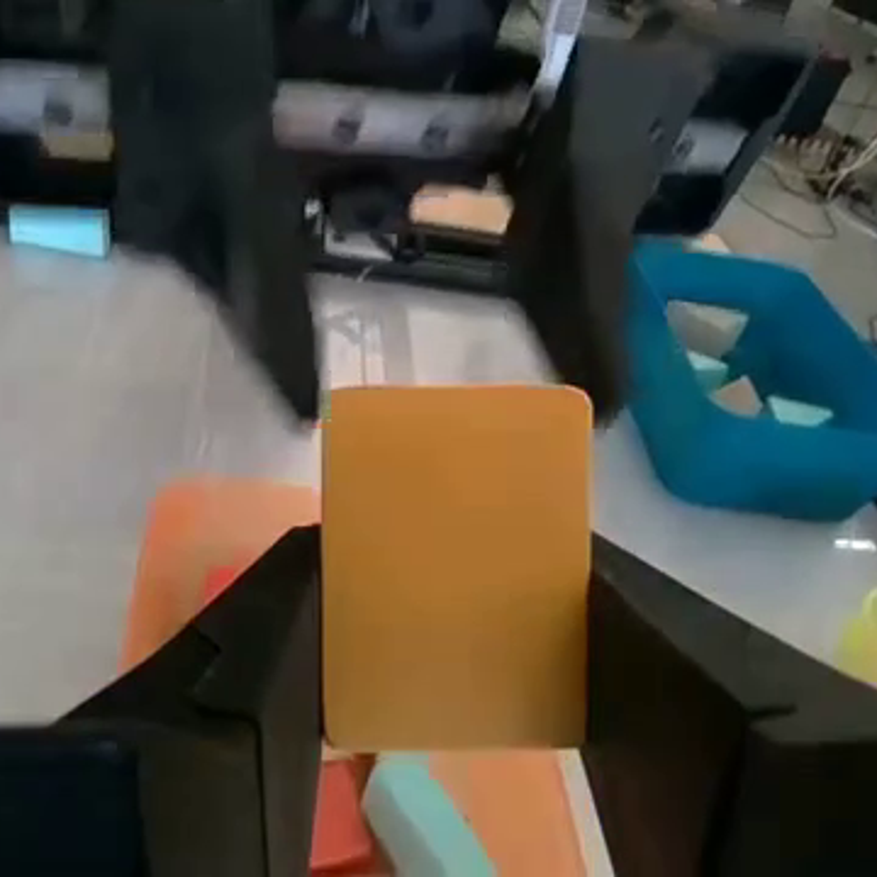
### Can you estimate how wide the yellow-orange block at pixel (x=456, y=461) actually is? Roughly is fine.
0.03 meters

### Give me the depth of the yellow-orange block at pixel (x=456, y=461).
(A) 0.02 meters
(B) 0.05 meters
(C) 0.03 meters
(D) 0.09 meters
D

